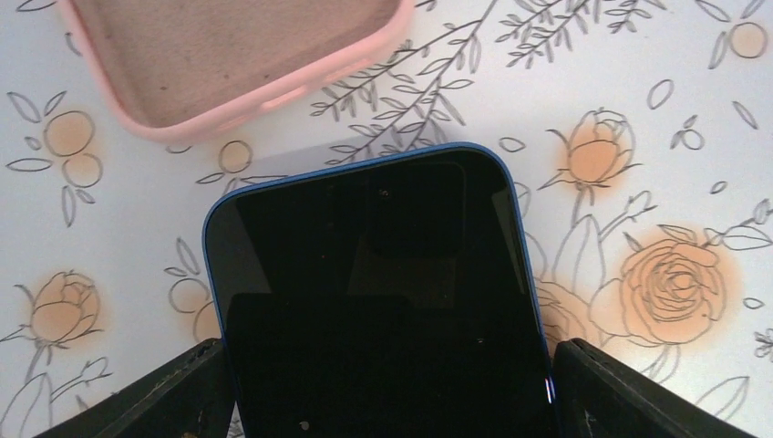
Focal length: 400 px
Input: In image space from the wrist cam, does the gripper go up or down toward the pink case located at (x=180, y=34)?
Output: up
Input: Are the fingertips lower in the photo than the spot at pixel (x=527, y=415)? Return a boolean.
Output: False
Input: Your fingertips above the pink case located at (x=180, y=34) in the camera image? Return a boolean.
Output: False
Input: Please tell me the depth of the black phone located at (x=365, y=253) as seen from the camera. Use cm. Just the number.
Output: 8.8
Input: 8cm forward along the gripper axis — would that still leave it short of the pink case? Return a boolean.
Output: False
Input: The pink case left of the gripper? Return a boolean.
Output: True
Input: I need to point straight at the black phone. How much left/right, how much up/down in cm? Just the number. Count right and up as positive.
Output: [-0.7, 2.7]
